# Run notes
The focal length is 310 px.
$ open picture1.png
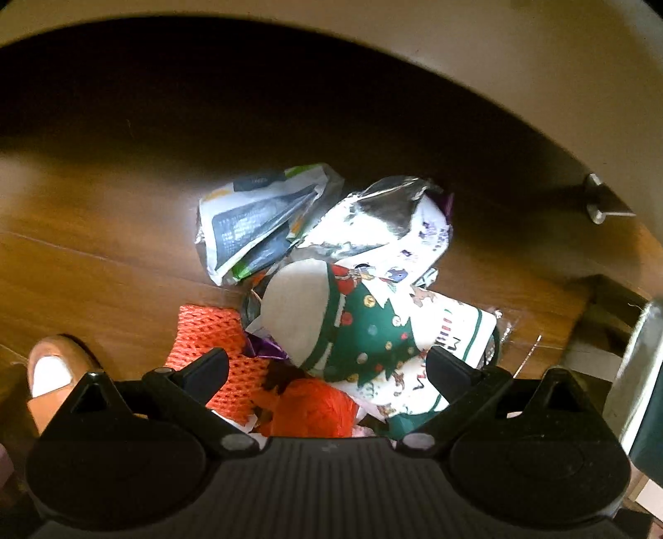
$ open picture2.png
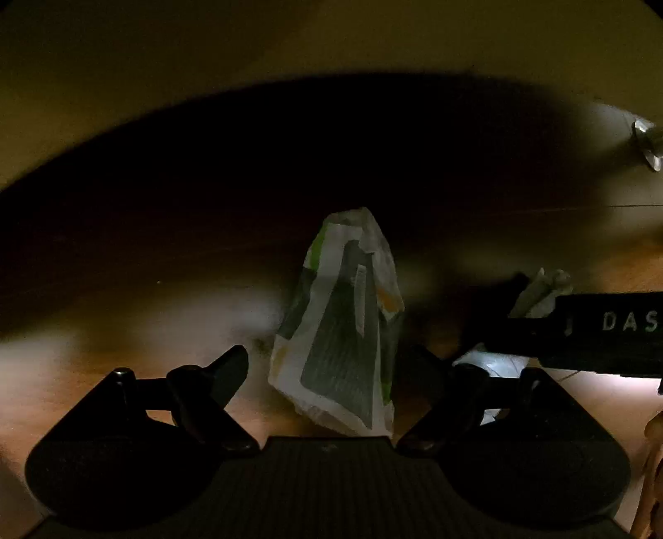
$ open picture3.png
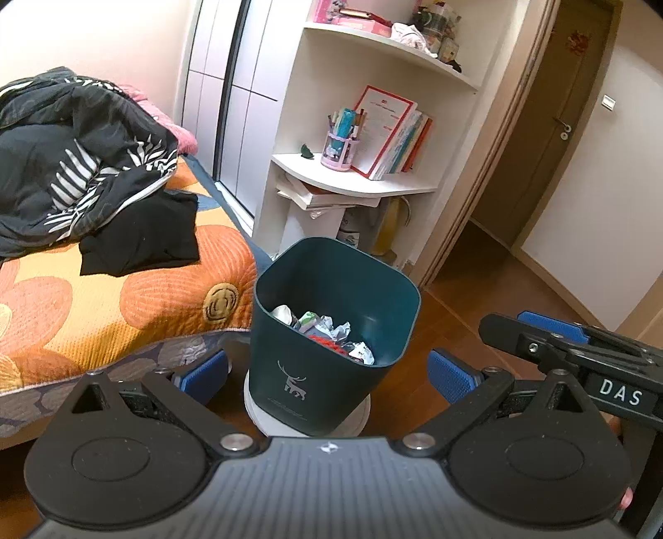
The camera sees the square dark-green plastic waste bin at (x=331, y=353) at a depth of 36.6 centimetres.
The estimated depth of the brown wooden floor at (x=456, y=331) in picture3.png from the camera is 116.0 centimetres.
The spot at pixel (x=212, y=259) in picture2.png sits 18.4 centimetres from the camera.
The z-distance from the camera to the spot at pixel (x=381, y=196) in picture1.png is 17.6 centimetres.
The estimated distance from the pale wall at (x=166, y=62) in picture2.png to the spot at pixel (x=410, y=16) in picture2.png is 21.9 centimetres.
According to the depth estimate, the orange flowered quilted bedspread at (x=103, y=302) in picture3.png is 39.1 centimetres from the camera.
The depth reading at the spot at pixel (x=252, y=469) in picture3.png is 4.8 centimetres.
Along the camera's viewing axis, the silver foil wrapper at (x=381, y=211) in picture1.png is 17.7 centimetres out.
